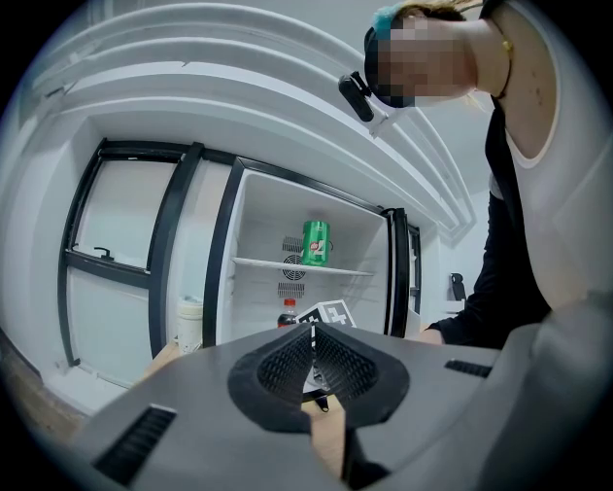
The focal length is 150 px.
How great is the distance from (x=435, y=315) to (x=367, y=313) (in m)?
1.89

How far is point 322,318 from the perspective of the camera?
229mm

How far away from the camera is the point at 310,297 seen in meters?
0.47

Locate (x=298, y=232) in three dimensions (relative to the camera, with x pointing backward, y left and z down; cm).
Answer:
(-48.5, 2.6, -4.2)

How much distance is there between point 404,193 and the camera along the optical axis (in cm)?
128.5

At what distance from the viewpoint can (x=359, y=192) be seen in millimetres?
1238

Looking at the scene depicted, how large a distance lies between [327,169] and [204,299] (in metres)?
1.08

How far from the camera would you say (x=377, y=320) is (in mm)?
340

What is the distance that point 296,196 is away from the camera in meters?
0.31

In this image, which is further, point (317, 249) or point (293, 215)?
point (293, 215)

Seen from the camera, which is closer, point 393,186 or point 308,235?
point 308,235

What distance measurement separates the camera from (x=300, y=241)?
48.5cm

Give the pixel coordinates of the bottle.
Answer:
(288, 313)

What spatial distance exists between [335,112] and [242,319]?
3.903ft

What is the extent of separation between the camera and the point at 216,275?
0.637ft

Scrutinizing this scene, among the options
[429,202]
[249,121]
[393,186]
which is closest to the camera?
[249,121]

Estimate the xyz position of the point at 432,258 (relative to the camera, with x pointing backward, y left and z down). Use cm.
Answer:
(-153.7, -163.0, 16.2)

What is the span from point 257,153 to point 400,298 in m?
1.10
